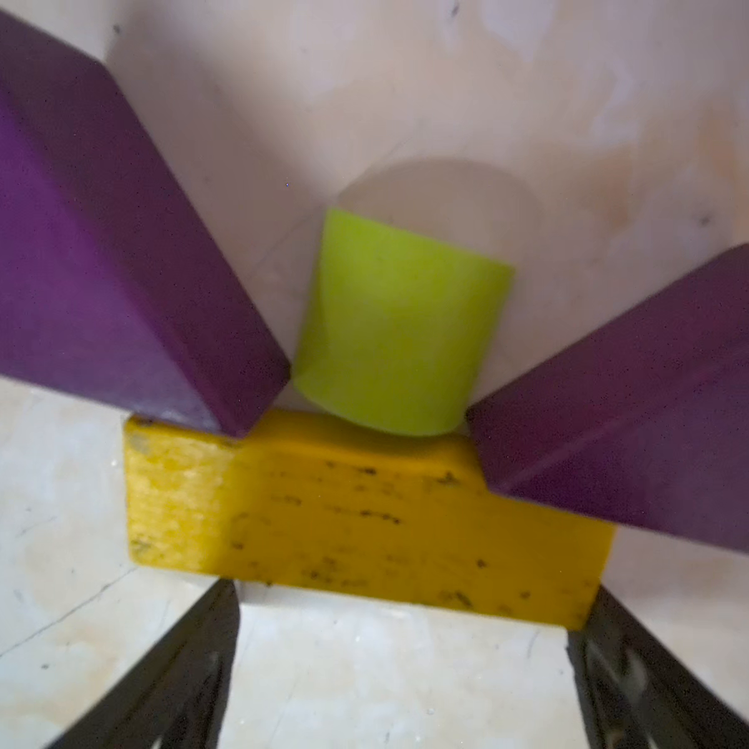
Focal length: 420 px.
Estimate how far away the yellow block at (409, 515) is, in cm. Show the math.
True span ≈ 8.9 cm
Edges: (126, 473), (610, 546)
Span in the image = √((610 − 126)² + (546 − 473)²) = 489 px
Distance = focal length × true span ÷ span in the image = 420 × 8.9 ÷ 489 = 7.6 cm
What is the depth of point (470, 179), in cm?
7.7
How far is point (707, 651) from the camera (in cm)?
10.4
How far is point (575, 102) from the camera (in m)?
0.07
